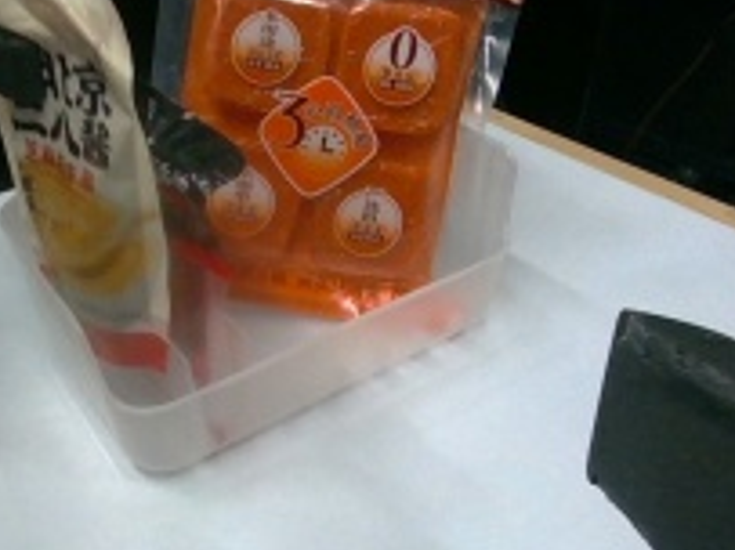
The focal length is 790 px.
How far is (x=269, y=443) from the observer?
1.206 ft

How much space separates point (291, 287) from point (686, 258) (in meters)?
0.234

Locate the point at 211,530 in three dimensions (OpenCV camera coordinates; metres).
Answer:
(-0.066, 0.109, 0.324)

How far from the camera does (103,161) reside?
26.3 cm

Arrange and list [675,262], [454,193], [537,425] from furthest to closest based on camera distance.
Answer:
[675,262] → [454,193] → [537,425]

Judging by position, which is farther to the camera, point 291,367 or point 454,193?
point 454,193

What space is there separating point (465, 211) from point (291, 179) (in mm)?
94

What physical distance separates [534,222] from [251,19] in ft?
0.758

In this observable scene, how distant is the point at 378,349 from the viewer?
0.391 m

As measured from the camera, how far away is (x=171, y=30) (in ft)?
1.336

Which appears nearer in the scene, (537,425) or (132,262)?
(132,262)

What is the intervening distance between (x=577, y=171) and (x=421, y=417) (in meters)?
0.272

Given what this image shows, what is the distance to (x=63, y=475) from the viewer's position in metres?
0.343

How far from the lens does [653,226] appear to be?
53.3 cm

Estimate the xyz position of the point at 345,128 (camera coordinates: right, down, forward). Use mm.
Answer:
(-13, -75, 414)

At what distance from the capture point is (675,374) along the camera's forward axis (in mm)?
82

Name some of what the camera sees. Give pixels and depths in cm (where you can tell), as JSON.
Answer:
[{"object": "pouch", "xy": [77, 171], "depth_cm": 27.2}, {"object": "tall orange snack pack", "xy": [331, 85], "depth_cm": 40.9}, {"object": "clear plastic bin", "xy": [316, 363]}]

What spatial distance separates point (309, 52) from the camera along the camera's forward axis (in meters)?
0.406
